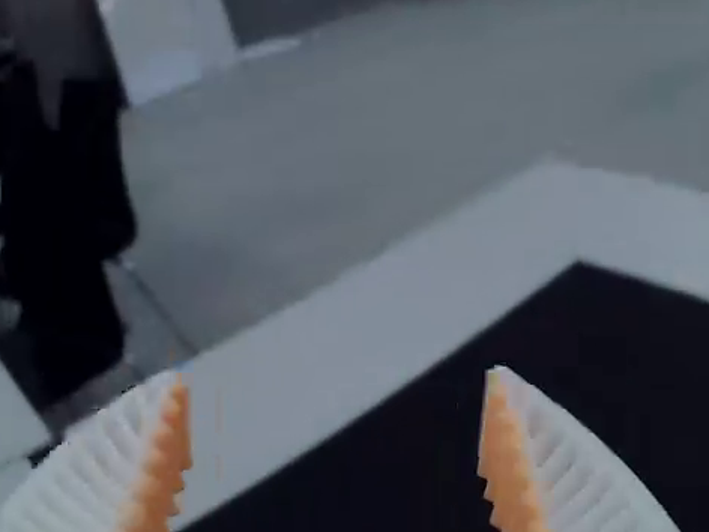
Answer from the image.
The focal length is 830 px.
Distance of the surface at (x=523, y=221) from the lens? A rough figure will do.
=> 108 centimeters.
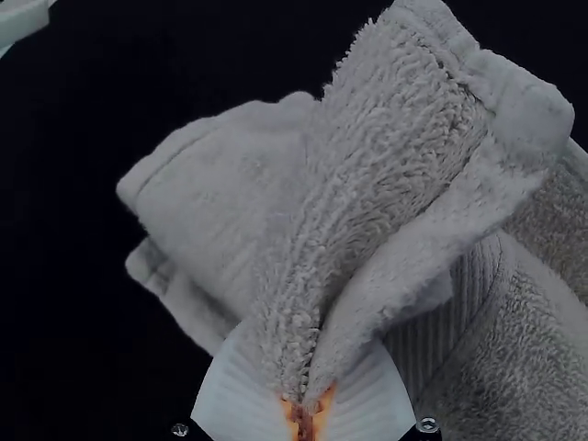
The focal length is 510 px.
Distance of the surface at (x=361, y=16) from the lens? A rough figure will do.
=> 27 centimeters.
